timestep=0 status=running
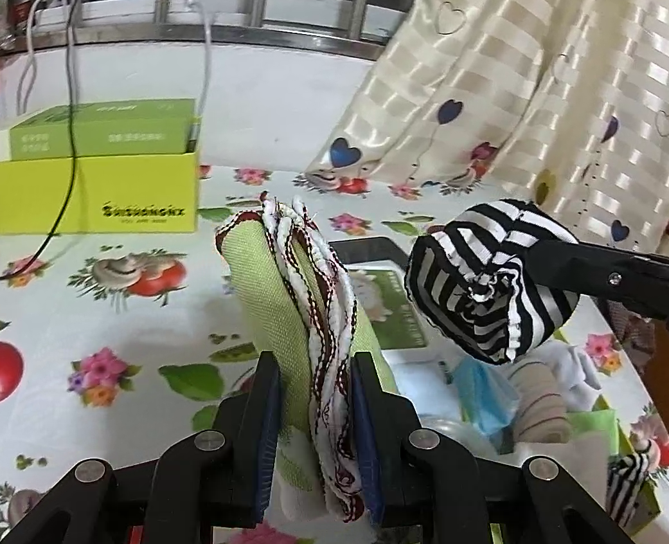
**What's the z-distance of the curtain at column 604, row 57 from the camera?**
The camera depth at the curtain at column 604, row 57 is 0.471 m.

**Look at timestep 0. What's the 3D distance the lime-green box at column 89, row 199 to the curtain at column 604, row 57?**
Going straight from the lime-green box at column 89, row 199 to the curtain at column 604, row 57 covers 0.777 m.

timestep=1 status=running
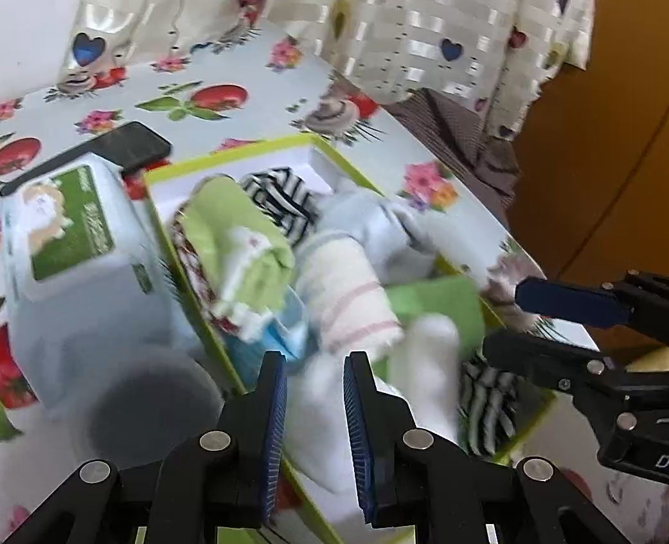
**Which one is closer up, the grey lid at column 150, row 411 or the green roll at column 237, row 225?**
Of the green roll at column 237, row 225 and the grey lid at column 150, row 411, the one nearer the lens is the grey lid.

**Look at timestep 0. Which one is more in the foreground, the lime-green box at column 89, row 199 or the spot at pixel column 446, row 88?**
From the camera's viewpoint, the closer of the lime-green box at column 89, row 199 and the spot at pixel column 446, row 88 is the lime-green box at column 89, row 199.

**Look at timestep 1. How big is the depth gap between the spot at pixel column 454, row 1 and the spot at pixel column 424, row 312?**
The extra depth of the spot at pixel column 454, row 1 over the spot at pixel column 424, row 312 is 0.364 m.

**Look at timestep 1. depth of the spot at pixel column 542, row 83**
The spot at pixel column 542, row 83 has a depth from the camera of 0.730 m.

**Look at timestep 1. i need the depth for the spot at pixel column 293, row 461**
The spot at pixel column 293, row 461 lies at roughly 0.163 m from the camera.

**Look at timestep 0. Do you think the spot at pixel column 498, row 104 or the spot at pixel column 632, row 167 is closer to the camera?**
Of the spot at pixel column 632, row 167 and the spot at pixel column 498, row 104, the one nearer the lens is the spot at pixel column 498, row 104.

